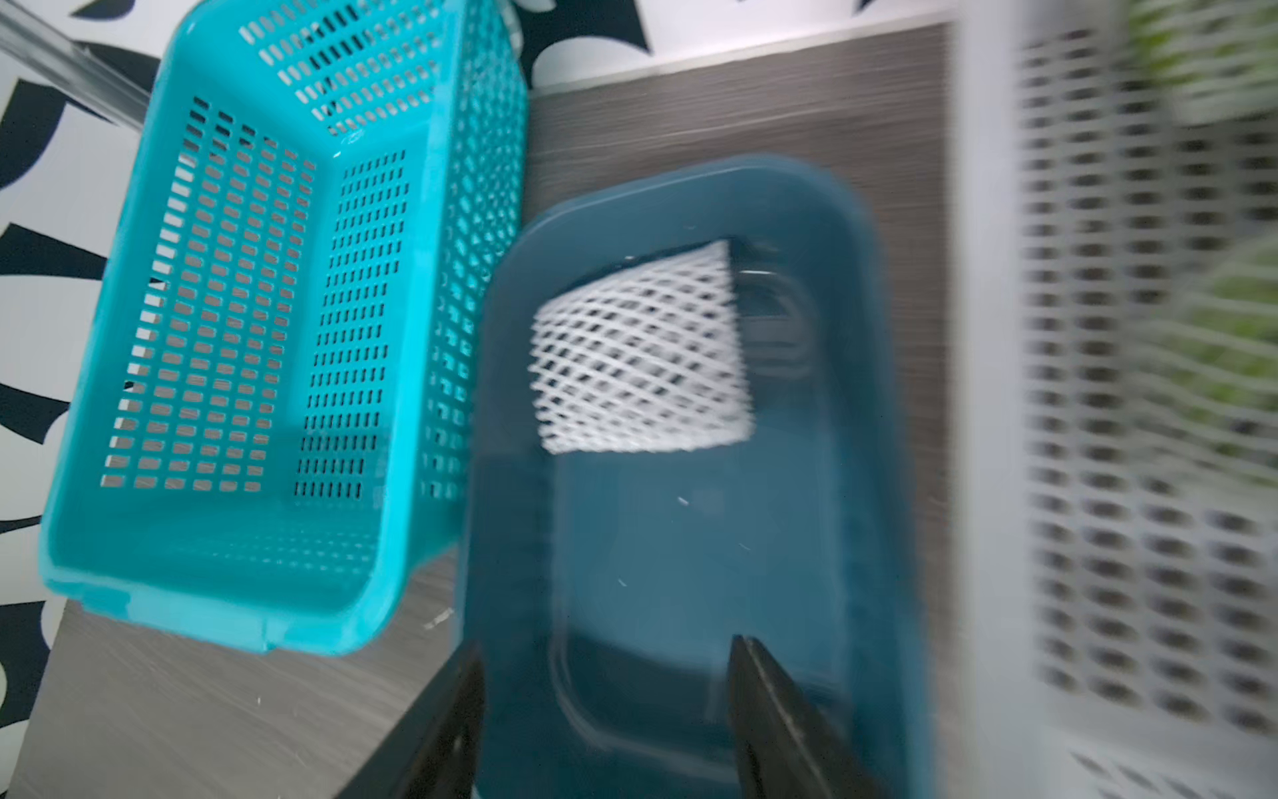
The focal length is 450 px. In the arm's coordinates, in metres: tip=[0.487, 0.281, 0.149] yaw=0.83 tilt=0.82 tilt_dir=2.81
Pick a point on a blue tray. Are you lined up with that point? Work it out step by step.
Blue tray: pixel (628, 556)
Where the gripper would land, going straight down: (726, 595)
Offset right in the image ≈ -0.048 m
Offset up in the image ≈ 0.016 m
Image right, in the arm's axes = (cos(yaw), sin(yaw)) = (cos(0.83), sin(0.83)) = (0.675, 0.738)
Image up, in the arm's axes = (-sin(yaw), cos(yaw)) = (-0.738, 0.675)
Move = offset right × image right + offset up × image up = -0.048 × (0.675, 0.738) + 0.016 × (-0.738, 0.675) = (-0.044, -0.025) m
Goal = tip + move = (0.487, 0.281) + (-0.044, -0.025) = (0.443, 0.256) m
Distance to move = √((-0.044)² + (-0.025)²) = 0.051 m
Lined up (within 0.02 m)? 0.051 ≥ 0.02, so no
